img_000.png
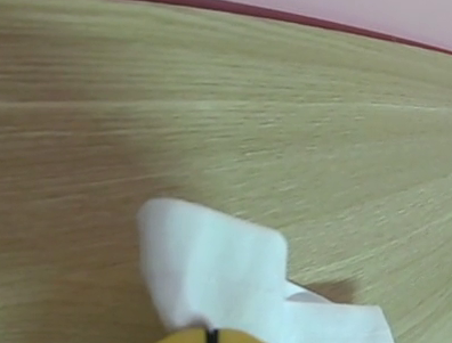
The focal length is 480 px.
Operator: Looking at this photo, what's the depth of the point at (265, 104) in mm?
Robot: 206 mm.
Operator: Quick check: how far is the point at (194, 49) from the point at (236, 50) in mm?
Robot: 22 mm.
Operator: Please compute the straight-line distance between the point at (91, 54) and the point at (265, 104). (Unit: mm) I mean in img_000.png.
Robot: 80 mm.
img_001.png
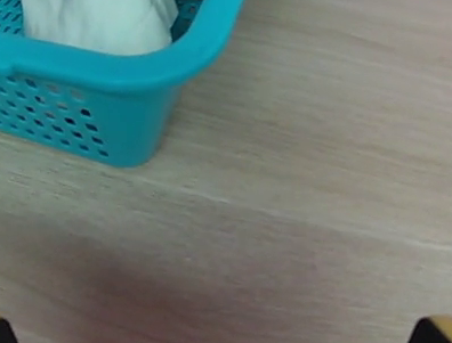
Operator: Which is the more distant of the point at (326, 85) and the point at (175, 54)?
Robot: The point at (326, 85).
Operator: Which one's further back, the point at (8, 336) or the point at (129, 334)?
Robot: The point at (129, 334).
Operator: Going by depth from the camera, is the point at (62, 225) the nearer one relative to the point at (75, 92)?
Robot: No.
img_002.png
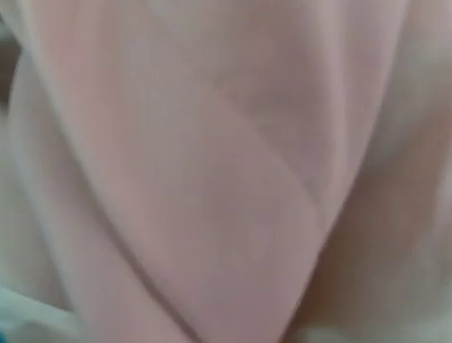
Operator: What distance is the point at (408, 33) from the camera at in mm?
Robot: 86 mm.
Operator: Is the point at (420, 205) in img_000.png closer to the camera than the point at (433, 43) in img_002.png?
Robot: No.
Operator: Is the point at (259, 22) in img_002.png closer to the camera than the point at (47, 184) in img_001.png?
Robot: Yes.
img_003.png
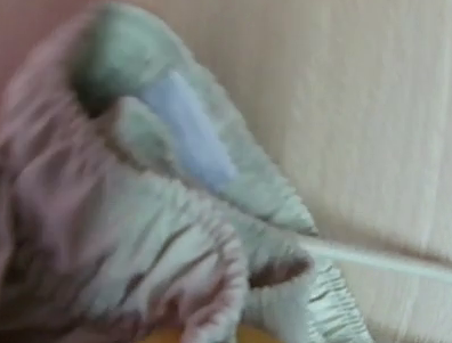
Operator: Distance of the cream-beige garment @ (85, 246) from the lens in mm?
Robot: 104 mm.
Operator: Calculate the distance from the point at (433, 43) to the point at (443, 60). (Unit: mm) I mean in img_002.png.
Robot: 4 mm.
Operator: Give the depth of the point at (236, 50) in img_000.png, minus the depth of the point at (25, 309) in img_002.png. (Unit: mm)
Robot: 69 mm.
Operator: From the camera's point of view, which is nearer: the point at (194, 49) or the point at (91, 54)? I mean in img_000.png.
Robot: The point at (91, 54).
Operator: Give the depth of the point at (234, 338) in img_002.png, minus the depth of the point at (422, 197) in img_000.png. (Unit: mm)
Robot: -206 mm.
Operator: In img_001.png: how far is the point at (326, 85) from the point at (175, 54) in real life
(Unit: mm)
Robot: 167 mm.
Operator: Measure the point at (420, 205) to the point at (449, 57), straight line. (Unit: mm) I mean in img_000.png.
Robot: 144 mm.
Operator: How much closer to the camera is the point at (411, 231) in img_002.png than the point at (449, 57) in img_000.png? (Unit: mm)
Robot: 261 mm.
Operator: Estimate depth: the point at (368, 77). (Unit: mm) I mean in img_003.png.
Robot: 126 mm.
